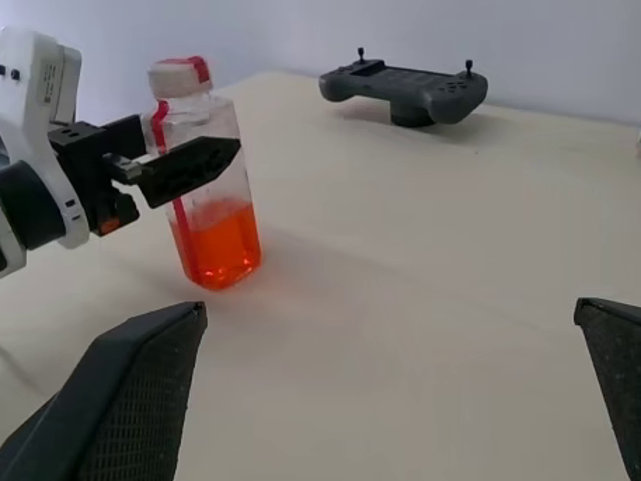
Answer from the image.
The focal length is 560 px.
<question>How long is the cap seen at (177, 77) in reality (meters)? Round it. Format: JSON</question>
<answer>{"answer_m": 0.04}</answer>
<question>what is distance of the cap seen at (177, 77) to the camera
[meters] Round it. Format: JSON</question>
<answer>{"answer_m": 0.33}</answer>
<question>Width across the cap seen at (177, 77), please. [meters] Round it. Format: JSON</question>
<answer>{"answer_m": 0.02}</answer>
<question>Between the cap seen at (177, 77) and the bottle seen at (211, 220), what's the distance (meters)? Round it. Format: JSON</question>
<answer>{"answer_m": 0.10}</answer>
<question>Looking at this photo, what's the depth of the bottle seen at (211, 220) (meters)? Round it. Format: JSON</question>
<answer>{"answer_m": 0.38}</answer>
